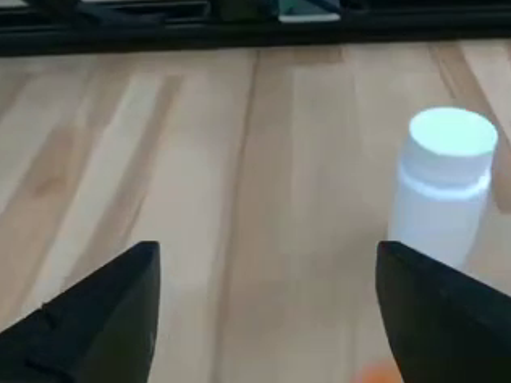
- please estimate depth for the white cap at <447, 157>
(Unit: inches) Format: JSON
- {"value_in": 8.4}
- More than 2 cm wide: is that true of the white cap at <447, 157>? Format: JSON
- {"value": true}
